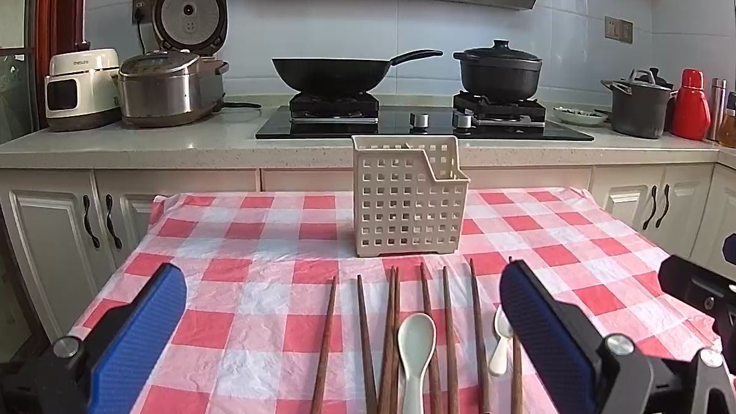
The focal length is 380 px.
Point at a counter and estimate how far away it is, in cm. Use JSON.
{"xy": [160, 149], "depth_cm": 67.9}
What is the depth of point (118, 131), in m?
0.852
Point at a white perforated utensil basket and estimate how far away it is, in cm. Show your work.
Location: (408, 202)
Edge pixels: (353, 196), (466, 194)
Apparent size = sqrt((466 - 353)^2 + (196 - 194)^2) = 113 px
True size: about 14.6 cm
Distance = focal length * true size / apparent size = 380 * 14.6 / 113 = 49.1 cm
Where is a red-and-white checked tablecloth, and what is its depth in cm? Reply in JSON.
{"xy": [234, 328], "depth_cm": 34.7}
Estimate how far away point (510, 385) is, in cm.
26.2
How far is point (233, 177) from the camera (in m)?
0.707
